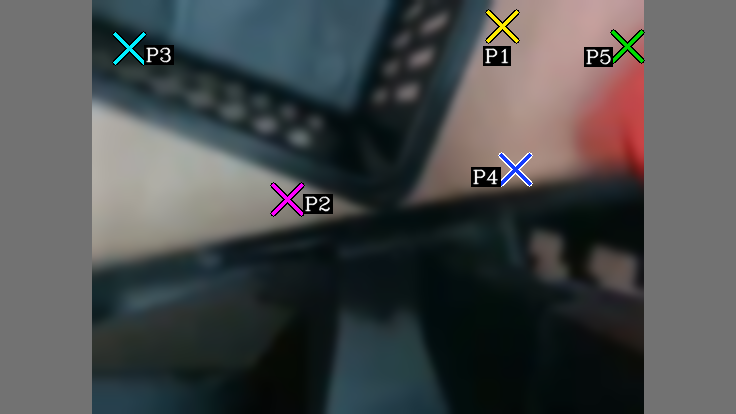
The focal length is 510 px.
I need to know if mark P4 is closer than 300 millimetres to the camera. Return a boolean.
True
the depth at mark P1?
146 millimetres
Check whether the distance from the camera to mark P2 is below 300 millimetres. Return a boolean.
True
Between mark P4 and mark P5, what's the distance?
48 millimetres
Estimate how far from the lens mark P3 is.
137 millimetres
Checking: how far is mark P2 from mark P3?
62 millimetres
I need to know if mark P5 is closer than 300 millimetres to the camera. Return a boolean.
True
